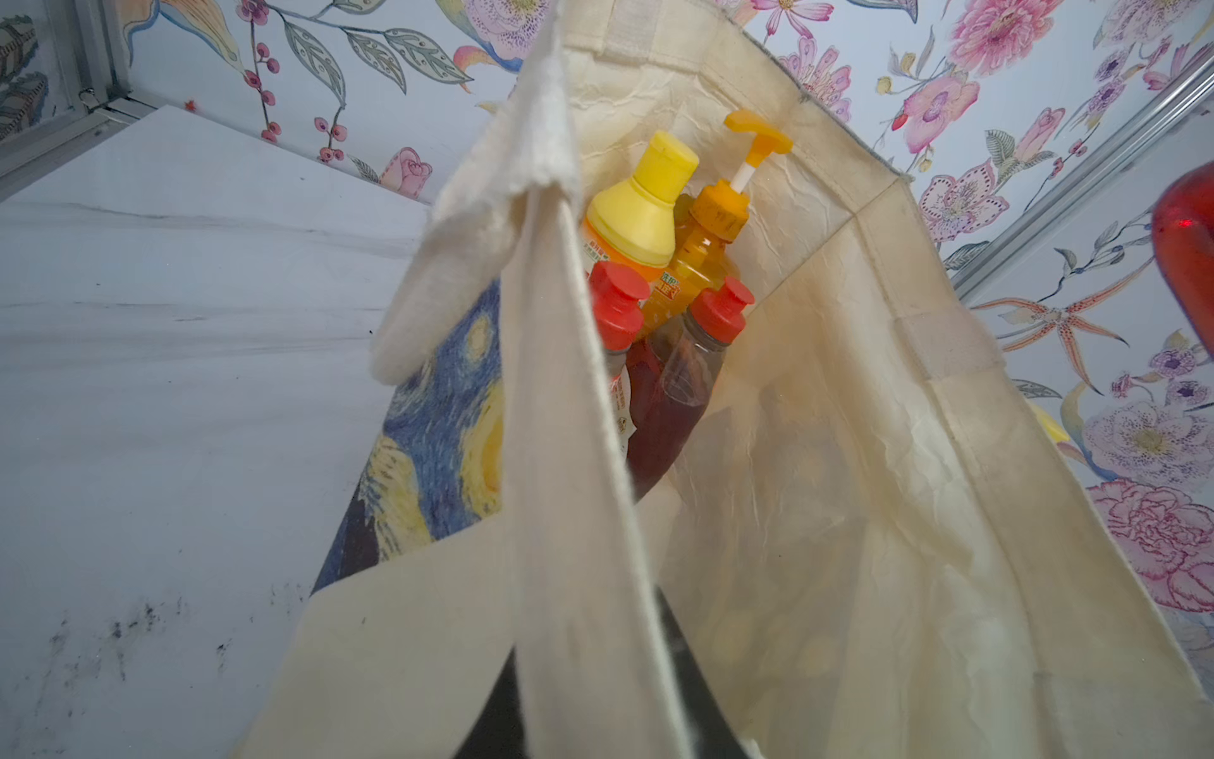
### How much is the distance from the red cap seen at (718, 307) to the yellow cap seen at (668, 164)? In centimetres, please. Answer in JSON.
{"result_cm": 7.0}

### Determine whether the yellow cap seen at (668, 164) is narrower than 4.7 centimetres. Answer in JSON.
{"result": true}

### 6.7 centimetres of clearance, enough for the red cap seen at (718, 307)? Answer in JSON.
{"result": true}

### Please report the distance between the lens and the yellow cap seen at (668, 164). In centimetres, please. Answer in JSON.
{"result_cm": 20.7}

